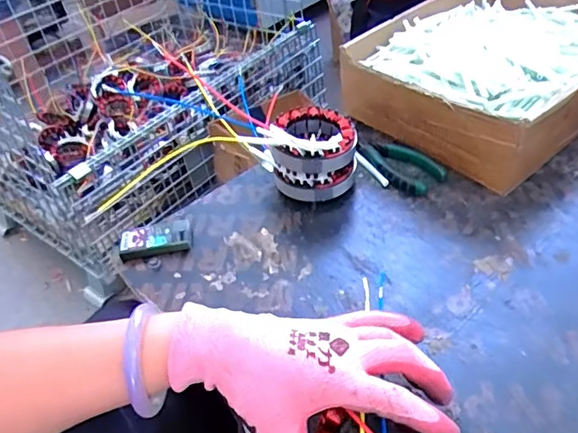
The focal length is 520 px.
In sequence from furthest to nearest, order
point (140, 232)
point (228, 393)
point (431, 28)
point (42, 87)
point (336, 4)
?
point (42, 87) → point (336, 4) → point (431, 28) → point (140, 232) → point (228, 393)

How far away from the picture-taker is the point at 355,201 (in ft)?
1.761

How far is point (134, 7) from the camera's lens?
5.560ft

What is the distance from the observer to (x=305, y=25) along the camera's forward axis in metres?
1.335

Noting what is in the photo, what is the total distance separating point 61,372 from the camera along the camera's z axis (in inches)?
12.53

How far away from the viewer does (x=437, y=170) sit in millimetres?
551

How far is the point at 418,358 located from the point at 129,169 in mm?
893

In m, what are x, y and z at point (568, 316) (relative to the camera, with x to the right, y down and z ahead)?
(0.228, 0.081, 0.415)

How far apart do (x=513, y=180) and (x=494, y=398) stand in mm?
236

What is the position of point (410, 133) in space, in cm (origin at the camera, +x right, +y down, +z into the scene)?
(13.9, -9.4, 58.5)

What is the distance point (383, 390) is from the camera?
31.2 cm

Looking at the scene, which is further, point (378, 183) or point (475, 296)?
point (378, 183)

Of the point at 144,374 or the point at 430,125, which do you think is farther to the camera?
the point at 430,125

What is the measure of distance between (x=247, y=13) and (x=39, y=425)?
132.8cm

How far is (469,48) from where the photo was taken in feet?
1.855

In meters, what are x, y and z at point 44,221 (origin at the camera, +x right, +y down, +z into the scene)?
(-0.558, 0.011, 1.216)

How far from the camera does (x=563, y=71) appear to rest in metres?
0.547

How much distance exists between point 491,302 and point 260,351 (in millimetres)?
223

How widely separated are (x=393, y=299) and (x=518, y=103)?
0.812ft

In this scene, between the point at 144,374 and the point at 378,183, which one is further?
the point at 378,183

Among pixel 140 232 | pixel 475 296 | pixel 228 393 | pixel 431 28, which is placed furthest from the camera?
pixel 431 28

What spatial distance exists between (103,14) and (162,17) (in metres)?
0.198

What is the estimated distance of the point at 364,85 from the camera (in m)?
0.597
